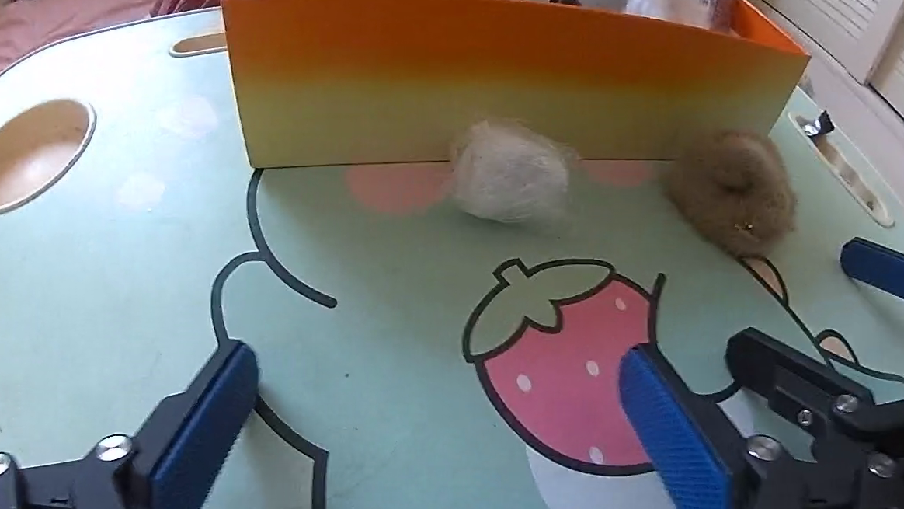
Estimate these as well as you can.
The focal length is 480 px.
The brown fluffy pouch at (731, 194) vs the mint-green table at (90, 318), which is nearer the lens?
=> the mint-green table
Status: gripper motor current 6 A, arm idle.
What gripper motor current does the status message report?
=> 6 A
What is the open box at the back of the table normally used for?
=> Holding or storing things
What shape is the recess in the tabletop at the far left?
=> It is rounded, like a circle or an oval.
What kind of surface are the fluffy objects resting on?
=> They are on a pale green tabletop printed with cartoon-style drawings, including a strawberry.
